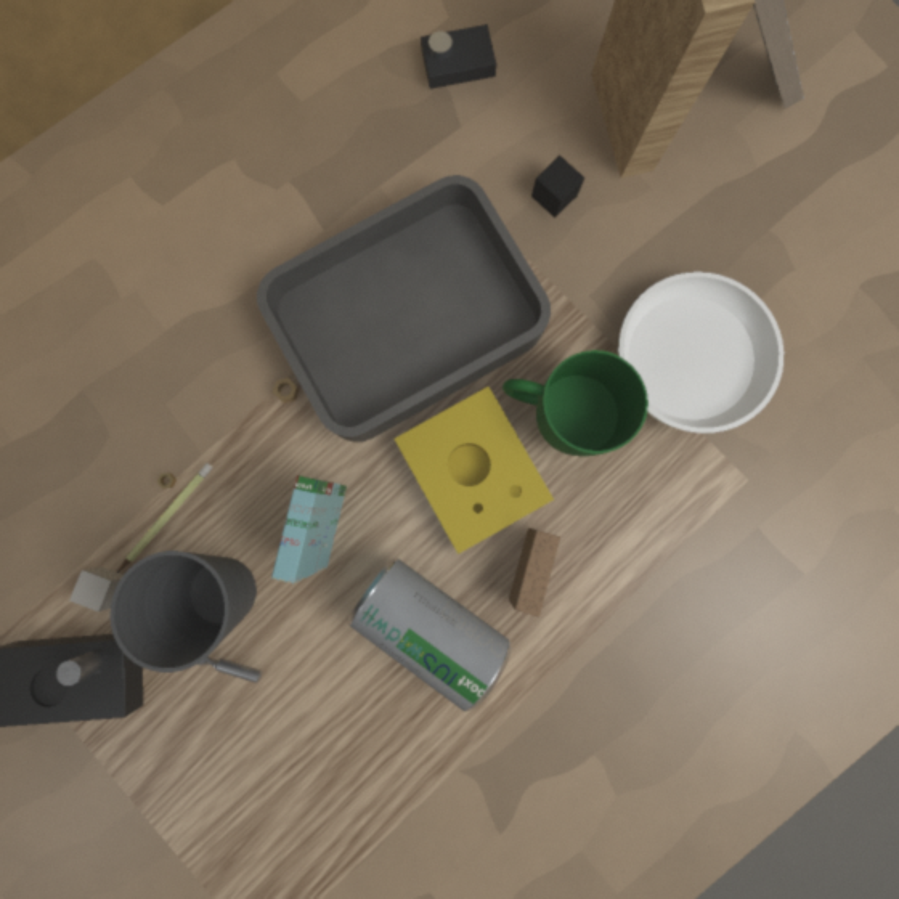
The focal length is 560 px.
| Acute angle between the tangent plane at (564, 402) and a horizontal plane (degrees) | 0° |
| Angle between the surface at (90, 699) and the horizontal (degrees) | 0° |
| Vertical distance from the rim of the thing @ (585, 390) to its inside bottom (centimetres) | 6 cm |
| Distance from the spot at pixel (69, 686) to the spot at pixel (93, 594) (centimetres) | 7 cm |
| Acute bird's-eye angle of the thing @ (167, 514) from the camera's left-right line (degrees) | 51° |
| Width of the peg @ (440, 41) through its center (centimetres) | 2 cm |
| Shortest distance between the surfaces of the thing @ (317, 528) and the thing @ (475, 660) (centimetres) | 4 cm |
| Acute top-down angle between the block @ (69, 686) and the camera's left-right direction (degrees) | 4° |
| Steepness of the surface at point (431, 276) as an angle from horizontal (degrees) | 0° |
